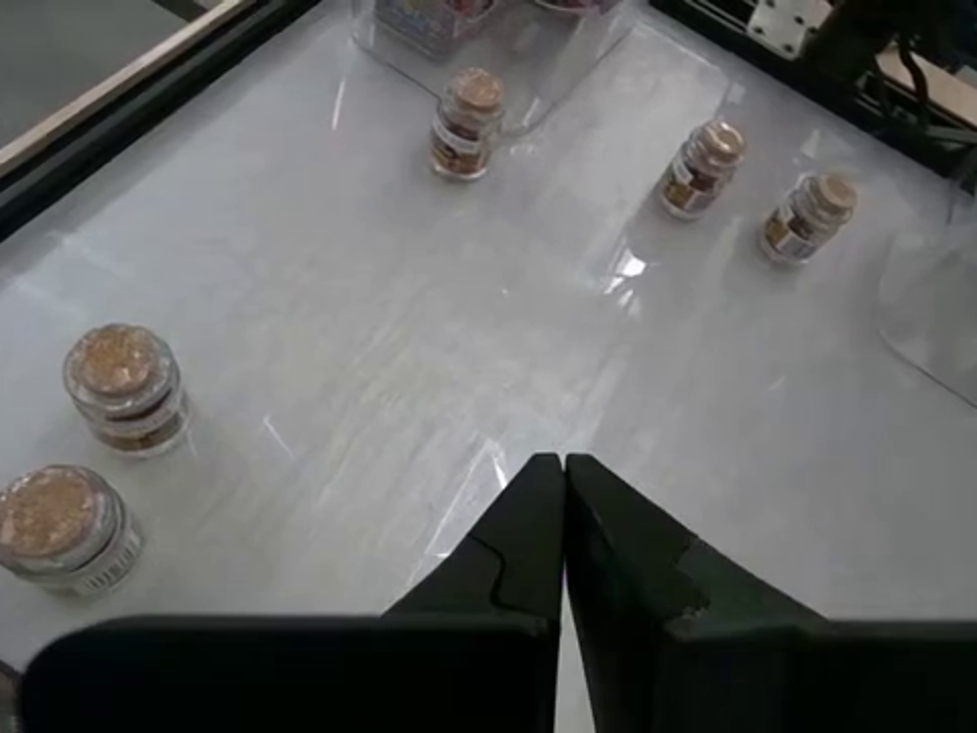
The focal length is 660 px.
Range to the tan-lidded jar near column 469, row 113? ~38.6 cm
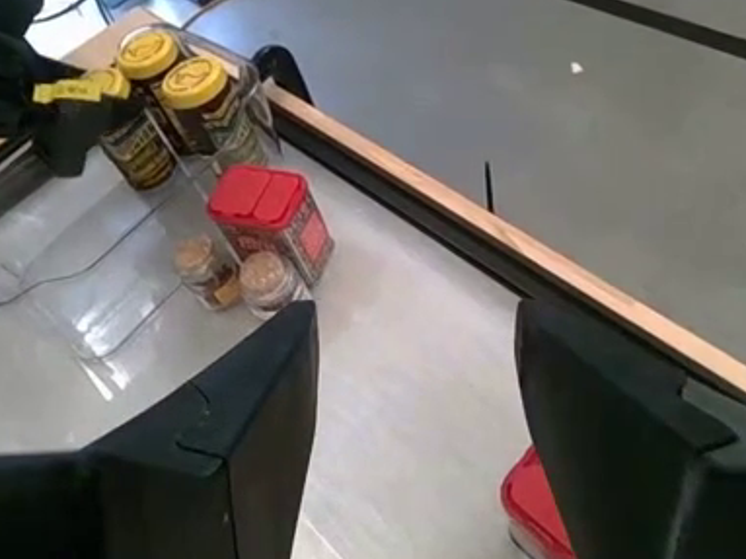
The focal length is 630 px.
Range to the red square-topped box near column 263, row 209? ~42.5 cm
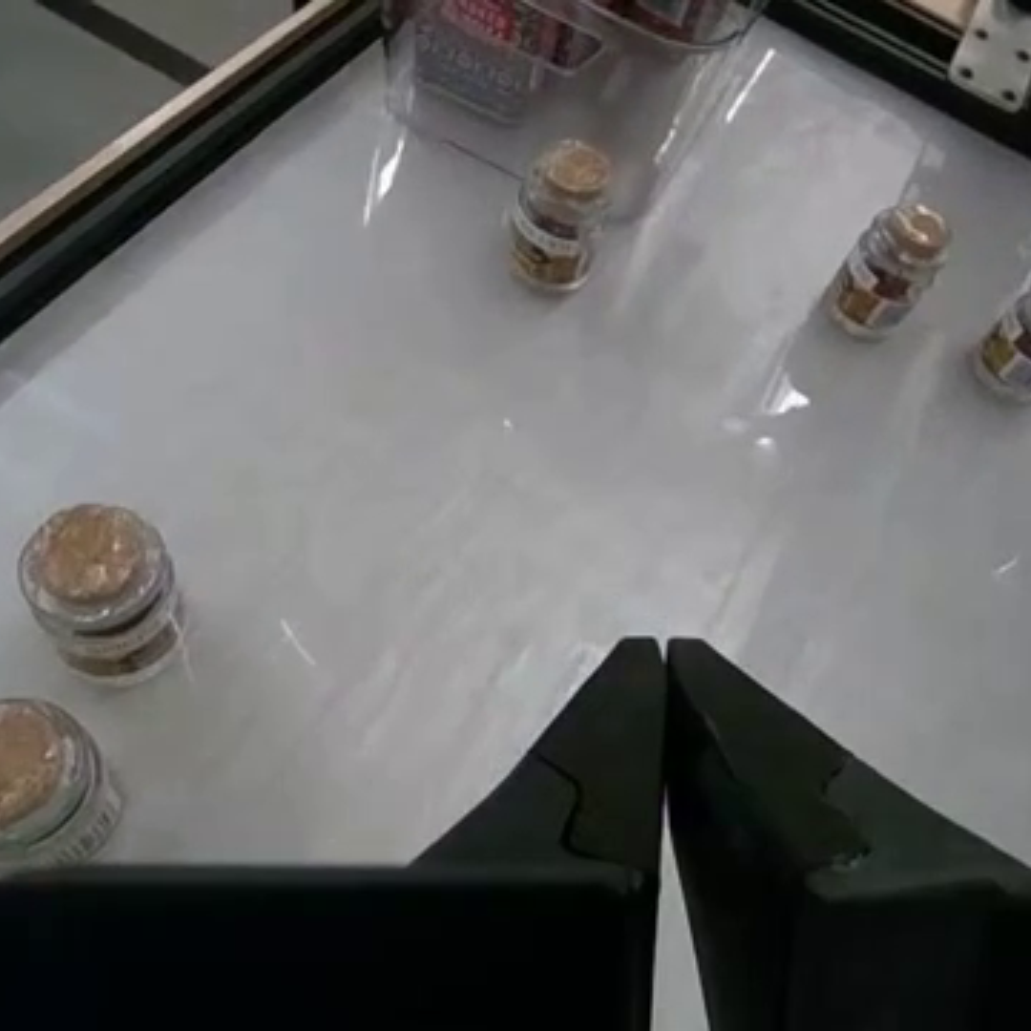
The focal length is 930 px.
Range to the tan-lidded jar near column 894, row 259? ~43.3 cm
